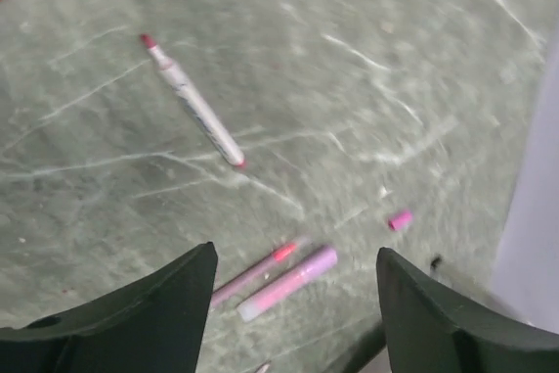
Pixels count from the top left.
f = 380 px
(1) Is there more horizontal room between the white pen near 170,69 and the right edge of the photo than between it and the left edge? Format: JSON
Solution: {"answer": "yes"}
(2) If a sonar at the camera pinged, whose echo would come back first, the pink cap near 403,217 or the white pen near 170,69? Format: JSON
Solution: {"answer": "the white pen"}
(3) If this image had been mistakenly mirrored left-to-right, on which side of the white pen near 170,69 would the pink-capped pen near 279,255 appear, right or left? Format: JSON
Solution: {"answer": "left"}
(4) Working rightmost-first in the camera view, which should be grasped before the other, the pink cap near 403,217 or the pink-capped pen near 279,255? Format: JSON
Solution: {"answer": "the pink cap"}
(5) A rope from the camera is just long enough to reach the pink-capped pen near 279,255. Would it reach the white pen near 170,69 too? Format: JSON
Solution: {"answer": "yes"}
